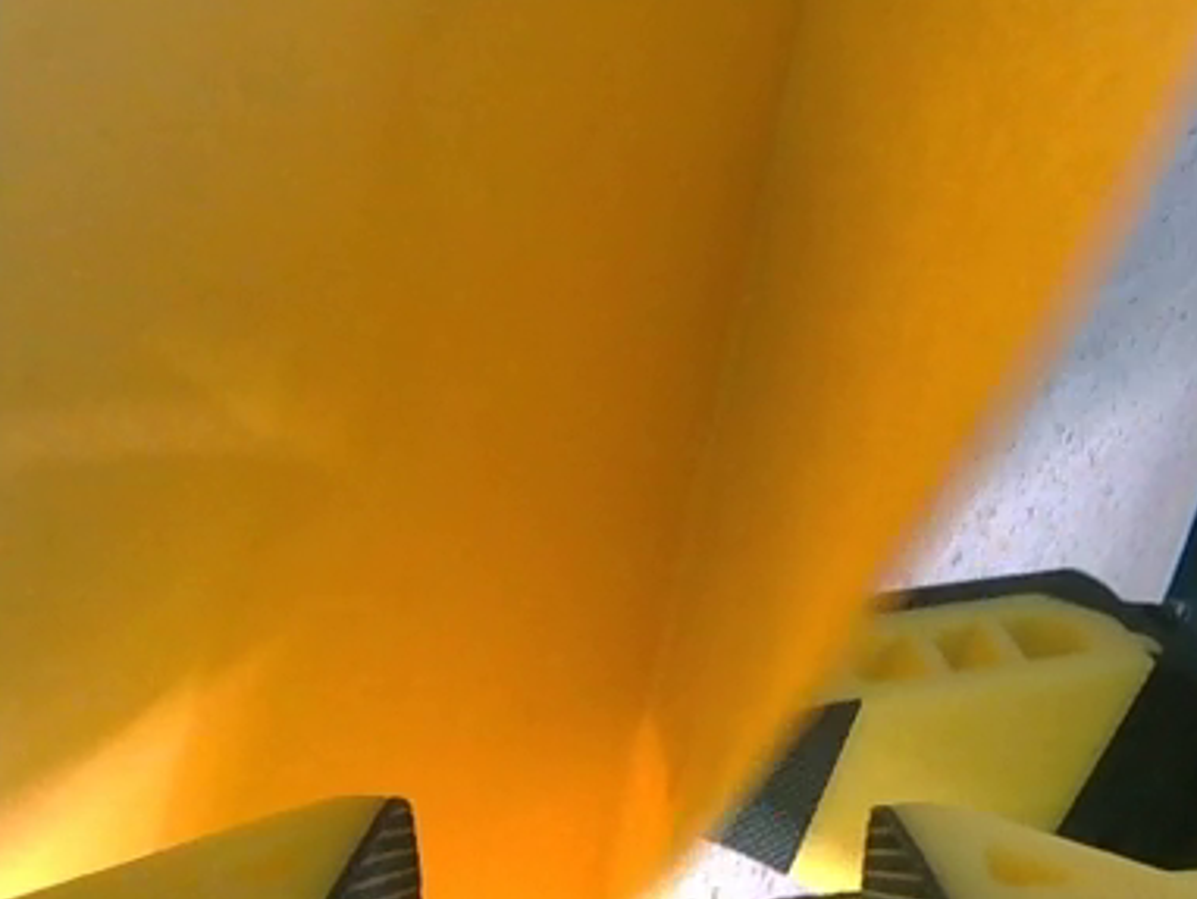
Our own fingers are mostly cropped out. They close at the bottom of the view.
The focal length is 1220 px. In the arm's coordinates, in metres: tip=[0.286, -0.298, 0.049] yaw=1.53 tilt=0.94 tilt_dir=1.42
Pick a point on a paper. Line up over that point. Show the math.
Paper: pixel (433, 289)
Going straight down, the gripper lands at: (304, 646)
Offset right in the image ≈ 0.020 m
Offset up in the image ≈ 0.030 m
Image right, in the arm's axes = (cos(yaw), sin(yaw)) = (cos(1.53), sin(1.53)) = (0.041, 0.999)
Image up, in the arm's axes = (-sin(yaw), cos(yaw)) = (-0.999, 0.041)
Move = offset right × image right + offset up × image up = 0.020 × (0.041, 0.999) + 0.030 × (-0.999, 0.041) = (-0.029, 0.021) m
Target = tip + move = (0.286, -0.298) + (-0.029, 0.021) = (0.257, -0.277) m
Length of the move = √((-0.029)² + 0.021²) = 0.036 m
Lined up to begin with (within 0.02 m)? 0.036 ≥ 0.02, so no
